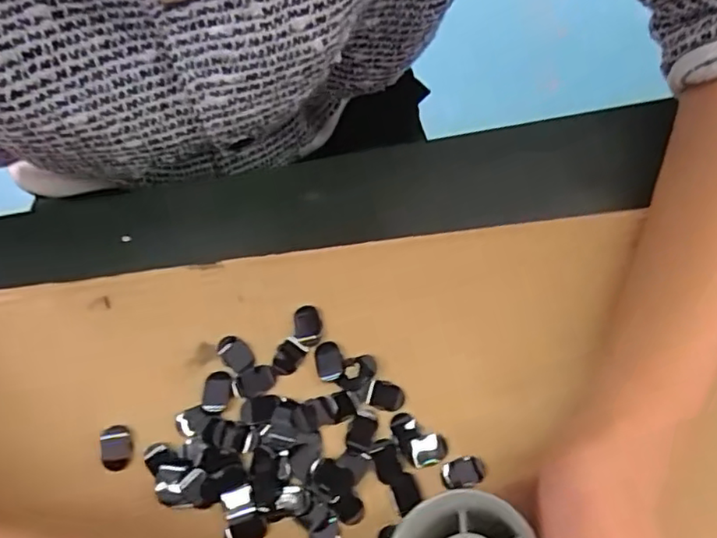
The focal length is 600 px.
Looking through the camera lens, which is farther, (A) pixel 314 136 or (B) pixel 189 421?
(A) pixel 314 136

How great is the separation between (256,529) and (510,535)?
119 millimetres

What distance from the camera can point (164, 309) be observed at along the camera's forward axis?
305 millimetres

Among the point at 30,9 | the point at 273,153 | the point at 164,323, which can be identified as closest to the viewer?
the point at 30,9

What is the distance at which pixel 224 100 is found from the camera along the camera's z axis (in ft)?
0.966

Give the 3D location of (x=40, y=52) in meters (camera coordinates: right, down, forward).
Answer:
(-0.129, -0.088, 0.256)

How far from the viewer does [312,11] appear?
0.255m

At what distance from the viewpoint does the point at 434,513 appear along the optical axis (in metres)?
0.222

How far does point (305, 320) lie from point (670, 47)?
0.222 meters

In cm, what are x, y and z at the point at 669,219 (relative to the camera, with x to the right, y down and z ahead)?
(14.4, -2.3, 26.7)

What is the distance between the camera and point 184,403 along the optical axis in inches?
11.46

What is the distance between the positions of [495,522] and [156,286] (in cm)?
19.5

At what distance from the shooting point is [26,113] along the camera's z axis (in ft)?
0.863

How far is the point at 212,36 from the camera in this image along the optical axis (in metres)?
0.270

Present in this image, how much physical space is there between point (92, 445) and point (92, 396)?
0.075ft

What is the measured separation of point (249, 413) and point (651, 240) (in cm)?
20.5

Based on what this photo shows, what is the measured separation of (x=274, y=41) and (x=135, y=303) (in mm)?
143

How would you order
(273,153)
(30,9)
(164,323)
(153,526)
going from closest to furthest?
(30,9)
(153,526)
(164,323)
(273,153)

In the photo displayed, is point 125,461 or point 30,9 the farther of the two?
point 125,461

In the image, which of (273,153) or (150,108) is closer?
(150,108)

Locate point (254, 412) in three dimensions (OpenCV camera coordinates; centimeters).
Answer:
(-4.8, 6.8, 28.7)

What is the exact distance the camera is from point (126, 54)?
0.910ft

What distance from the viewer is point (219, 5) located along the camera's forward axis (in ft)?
0.851
